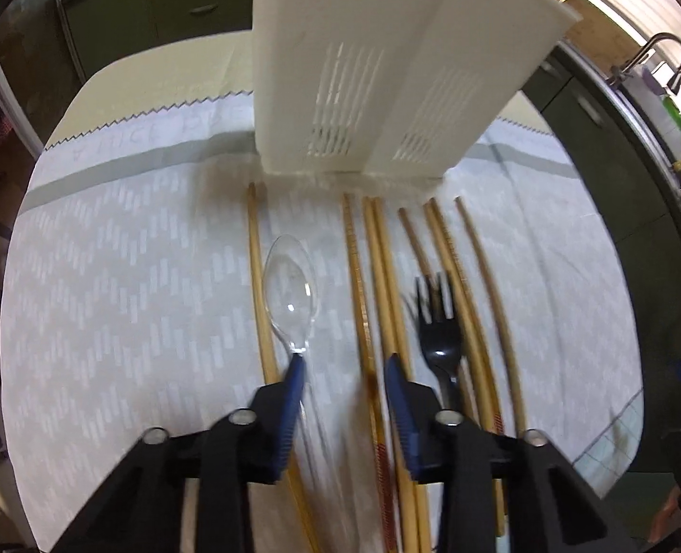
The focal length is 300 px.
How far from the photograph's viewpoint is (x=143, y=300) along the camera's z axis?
13.6 cm

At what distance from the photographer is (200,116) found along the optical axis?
186 mm

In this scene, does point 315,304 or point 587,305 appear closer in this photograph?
point 315,304

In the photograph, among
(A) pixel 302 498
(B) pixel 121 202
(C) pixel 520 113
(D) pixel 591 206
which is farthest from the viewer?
(C) pixel 520 113

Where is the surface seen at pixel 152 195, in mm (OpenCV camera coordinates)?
(-122, -54, 157)

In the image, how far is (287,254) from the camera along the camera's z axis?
16.0cm

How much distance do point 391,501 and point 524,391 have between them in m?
0.11

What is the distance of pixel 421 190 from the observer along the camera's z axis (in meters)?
0.19

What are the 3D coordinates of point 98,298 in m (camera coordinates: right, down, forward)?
(-0.142, 0.011, 0.129)

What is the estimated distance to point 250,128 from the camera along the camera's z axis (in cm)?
18.8

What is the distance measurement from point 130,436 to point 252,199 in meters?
0.15

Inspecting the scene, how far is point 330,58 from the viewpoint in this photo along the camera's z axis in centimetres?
9.9

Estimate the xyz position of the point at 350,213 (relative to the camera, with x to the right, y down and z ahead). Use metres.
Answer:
(0.006, -0.038, 0.176)

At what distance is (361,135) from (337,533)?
0.22 metres

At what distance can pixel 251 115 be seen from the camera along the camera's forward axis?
19.3 centimetres

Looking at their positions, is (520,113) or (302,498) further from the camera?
(520,113)

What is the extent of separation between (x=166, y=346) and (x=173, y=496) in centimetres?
9.5

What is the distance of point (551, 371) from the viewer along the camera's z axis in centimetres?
16.8

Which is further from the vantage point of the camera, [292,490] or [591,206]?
[591,206]

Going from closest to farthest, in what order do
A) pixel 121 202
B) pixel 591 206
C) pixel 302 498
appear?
pixel 302 498
pixel 121 202
pixel 591 206

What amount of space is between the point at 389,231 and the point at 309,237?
4.9 centimetres

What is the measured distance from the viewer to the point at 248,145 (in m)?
0.18

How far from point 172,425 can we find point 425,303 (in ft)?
0.51
